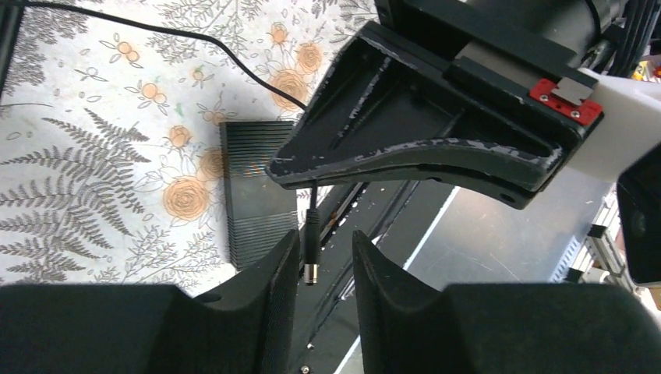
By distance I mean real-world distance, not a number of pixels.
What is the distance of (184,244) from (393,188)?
0.249 metres

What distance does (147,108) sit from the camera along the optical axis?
28.6 centimetres

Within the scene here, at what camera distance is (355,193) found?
0.403 metres

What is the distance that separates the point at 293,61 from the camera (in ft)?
1.125

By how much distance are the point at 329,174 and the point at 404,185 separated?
0.296 metres

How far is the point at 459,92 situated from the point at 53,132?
0.969 feet

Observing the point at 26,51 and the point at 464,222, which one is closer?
the point at 26,51

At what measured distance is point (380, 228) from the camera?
1.387 feet

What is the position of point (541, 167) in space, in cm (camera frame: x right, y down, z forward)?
(7.0, -0.8, 11.0)

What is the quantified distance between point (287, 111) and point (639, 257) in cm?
29.5

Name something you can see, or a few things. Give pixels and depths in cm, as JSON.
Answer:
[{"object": "plug", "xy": [312, 253], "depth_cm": 15.2}]

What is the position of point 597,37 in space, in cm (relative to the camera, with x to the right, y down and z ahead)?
(10.9, -6.3, 13.7)

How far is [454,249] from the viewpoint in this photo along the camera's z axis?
49.6 centimetres

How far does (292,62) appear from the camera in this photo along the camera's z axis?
342 mm

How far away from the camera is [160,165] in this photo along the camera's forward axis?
297 mm

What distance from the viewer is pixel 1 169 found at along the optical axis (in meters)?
0.246

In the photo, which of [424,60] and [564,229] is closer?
[424,60]
